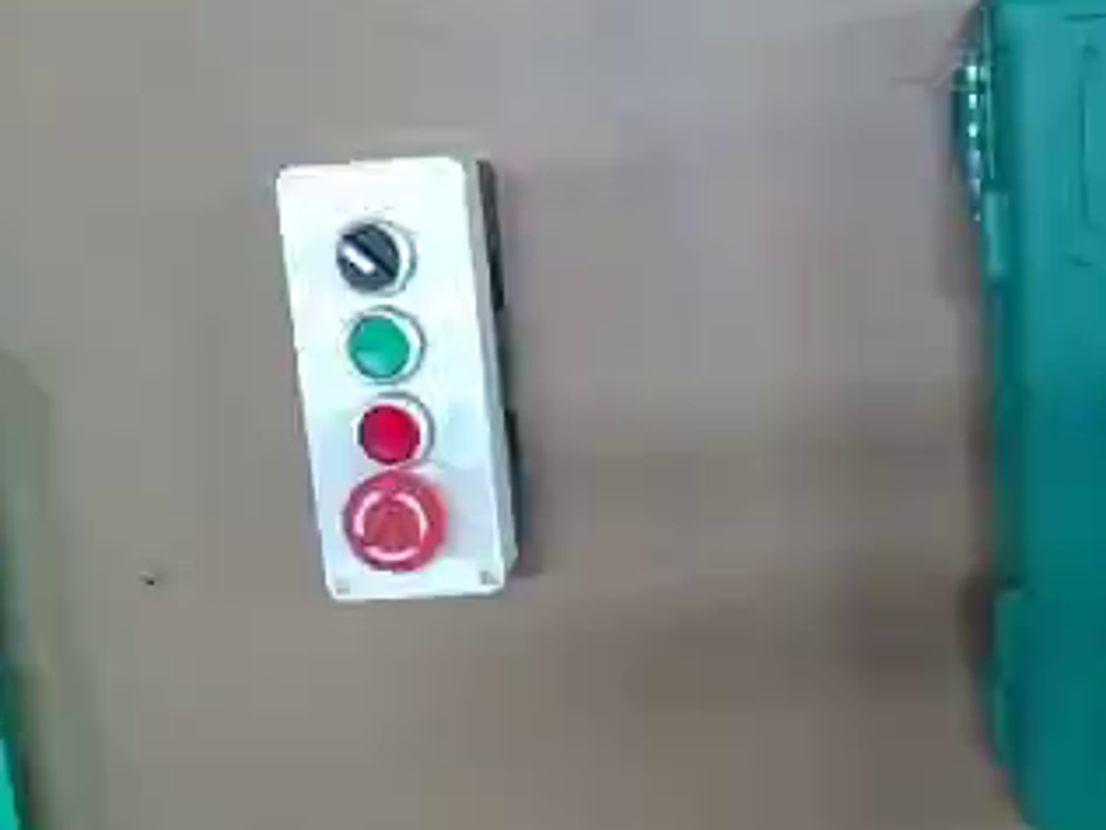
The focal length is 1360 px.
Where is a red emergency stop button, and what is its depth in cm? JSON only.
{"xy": [390, 520], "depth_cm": 50.9}
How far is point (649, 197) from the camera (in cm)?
56.9
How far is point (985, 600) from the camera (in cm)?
60.0
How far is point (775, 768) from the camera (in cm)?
61.9
